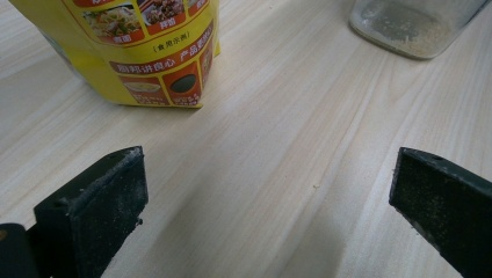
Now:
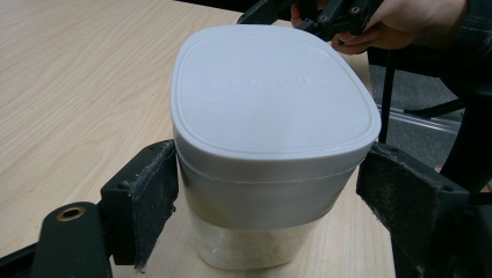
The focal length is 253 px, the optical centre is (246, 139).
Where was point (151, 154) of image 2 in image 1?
on the gripper
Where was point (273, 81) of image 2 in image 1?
out of view
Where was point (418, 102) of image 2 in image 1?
out of view
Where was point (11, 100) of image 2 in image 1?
out of view
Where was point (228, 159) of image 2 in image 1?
moved
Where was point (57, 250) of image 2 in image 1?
on the gripper
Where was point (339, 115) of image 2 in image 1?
out of view
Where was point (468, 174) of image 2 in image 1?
out of view
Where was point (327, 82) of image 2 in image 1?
out of view
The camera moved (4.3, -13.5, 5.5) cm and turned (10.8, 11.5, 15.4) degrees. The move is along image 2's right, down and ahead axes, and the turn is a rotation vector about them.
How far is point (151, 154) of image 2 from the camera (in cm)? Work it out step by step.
Same point in image 1: it moves with the camera, so can't triangulate
Depth by eye ≈ 8.5 cm
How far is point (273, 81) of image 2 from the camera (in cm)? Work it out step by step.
Same point in image 1: out of view, so can't triangulate
Depth by eye ≈ 8.7 cm
